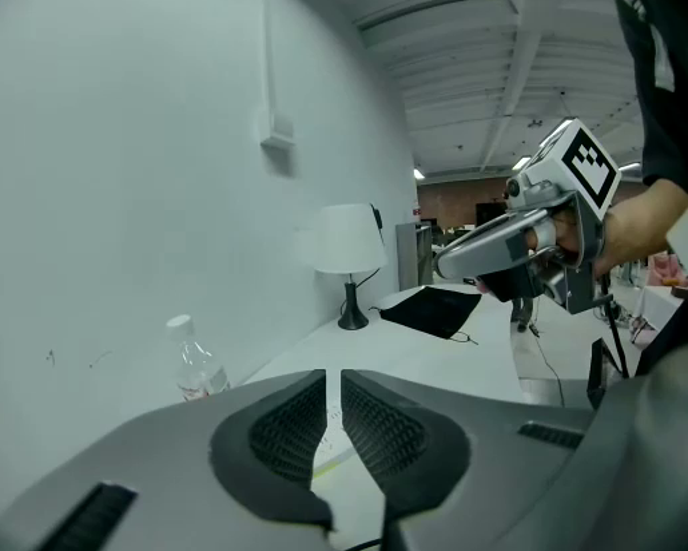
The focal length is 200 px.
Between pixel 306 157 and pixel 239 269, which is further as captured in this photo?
pixel 306 157

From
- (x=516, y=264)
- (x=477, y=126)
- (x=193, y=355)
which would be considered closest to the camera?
(x=516, y=264)

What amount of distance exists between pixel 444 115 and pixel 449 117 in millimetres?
114

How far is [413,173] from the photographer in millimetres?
1879

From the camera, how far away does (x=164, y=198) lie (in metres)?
0.254

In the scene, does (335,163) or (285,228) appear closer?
(285,228)

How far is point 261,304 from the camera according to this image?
17.40 inches

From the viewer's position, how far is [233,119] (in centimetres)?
33.8

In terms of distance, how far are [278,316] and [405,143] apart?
194.3 centimetres

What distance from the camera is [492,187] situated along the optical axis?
4.072 meters

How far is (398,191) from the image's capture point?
1.393 meters

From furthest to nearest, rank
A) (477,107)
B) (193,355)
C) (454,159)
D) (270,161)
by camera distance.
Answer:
(454,159) → (477,107) → (270,161) → (193,355)

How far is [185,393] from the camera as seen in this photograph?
0.648 feet

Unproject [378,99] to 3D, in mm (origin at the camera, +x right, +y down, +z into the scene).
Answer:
(245, -1185, 1093)

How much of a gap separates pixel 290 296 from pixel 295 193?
28.5 centimetres

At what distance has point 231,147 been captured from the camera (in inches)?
13.75

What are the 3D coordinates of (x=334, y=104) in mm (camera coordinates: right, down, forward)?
(-32, -689, 667)

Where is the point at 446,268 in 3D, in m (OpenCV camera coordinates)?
(0.087, -0.006, 0.160)

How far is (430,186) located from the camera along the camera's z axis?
4.752 meters

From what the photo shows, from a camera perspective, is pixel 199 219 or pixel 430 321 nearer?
pixel 199 219

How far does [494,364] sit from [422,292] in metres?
0.464

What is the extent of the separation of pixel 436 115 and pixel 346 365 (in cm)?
343.5

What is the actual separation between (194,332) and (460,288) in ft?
2.941
